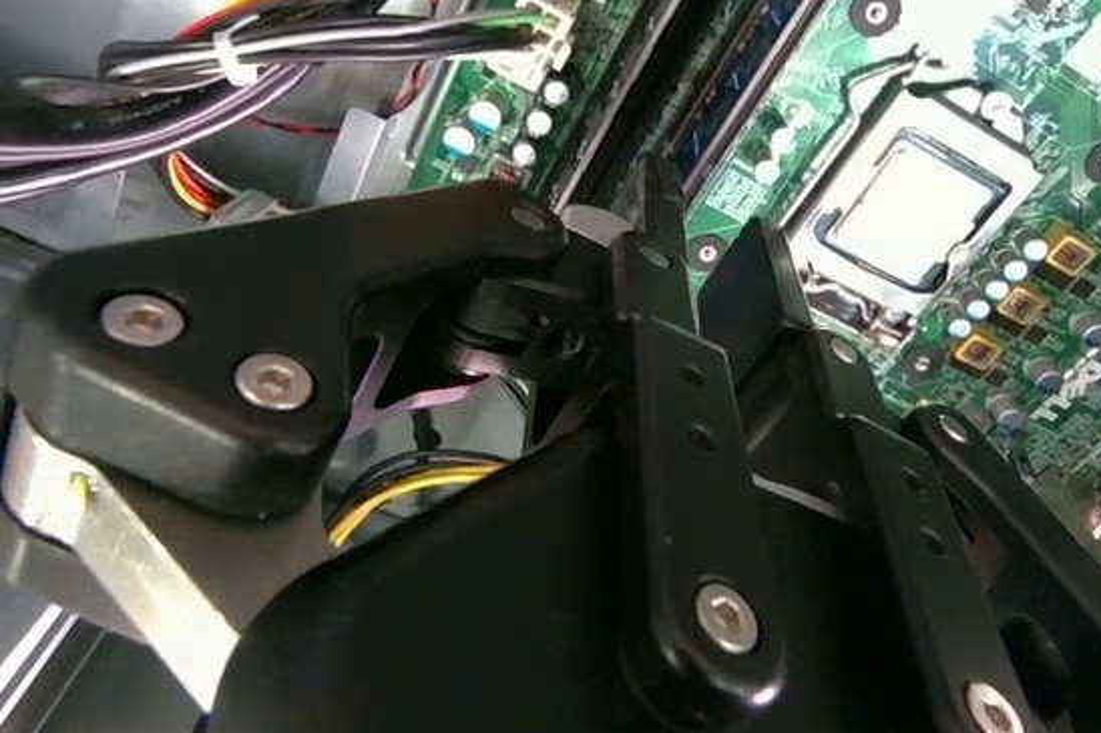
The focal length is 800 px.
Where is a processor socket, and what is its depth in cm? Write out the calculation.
Position in the image: (913, 195)
Edge pixels: (833, 284), (978, 117)
Span in the image = √((978 - 833)² + (284 - 117)²) = 221 px
Actual span ≈ 5.6 cm
Distance from the camera = focal length · actual span / span in the image = 800 · 5.6 / 221 = 20.3 cm
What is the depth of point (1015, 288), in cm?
21.6
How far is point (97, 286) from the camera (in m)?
0.070
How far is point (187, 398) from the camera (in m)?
0.065
